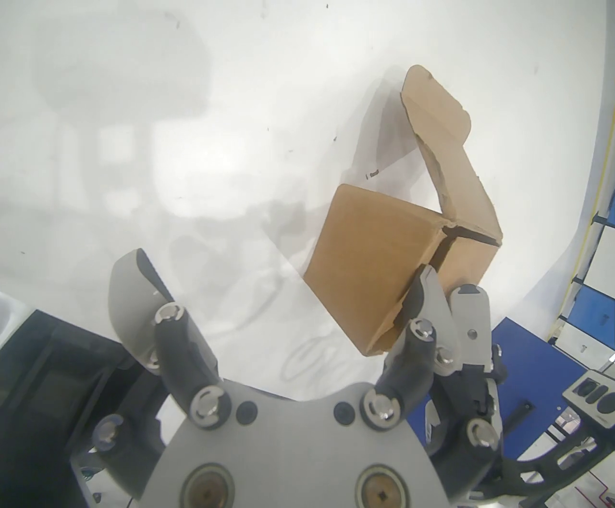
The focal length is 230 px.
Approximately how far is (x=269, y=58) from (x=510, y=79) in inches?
8.73

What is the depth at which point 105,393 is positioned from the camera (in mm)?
549

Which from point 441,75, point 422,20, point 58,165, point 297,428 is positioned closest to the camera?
point 297,428

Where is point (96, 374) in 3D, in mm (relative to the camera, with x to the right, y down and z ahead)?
(-500, 299, 535)

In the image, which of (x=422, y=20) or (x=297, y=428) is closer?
(x=297, y=428)

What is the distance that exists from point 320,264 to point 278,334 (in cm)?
8.2

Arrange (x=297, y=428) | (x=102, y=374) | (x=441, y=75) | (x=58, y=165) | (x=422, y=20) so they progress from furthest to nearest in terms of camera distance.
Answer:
(x=102, y=374) → (x=441, y=75) → (x=422, y=20) → (x=58, y=165) → (x=297, y=428)

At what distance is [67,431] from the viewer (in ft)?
1.520

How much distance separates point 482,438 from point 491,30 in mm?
260

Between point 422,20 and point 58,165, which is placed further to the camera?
point 422,20

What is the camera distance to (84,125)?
0.096 m

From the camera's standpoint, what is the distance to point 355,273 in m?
0.144

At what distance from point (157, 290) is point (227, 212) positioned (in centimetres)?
6.6

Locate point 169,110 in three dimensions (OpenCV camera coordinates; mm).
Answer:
(-62, -68, 107)

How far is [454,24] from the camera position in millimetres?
142

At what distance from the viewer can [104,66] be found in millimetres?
89

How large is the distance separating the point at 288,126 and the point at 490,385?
20.1cm

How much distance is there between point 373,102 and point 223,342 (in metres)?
0.207

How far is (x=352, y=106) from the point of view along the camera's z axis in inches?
5.59

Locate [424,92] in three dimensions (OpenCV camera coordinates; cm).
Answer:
(7.6, -9.7, 13.4)

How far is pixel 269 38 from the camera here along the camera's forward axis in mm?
109

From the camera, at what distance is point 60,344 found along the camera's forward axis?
1.593 feet
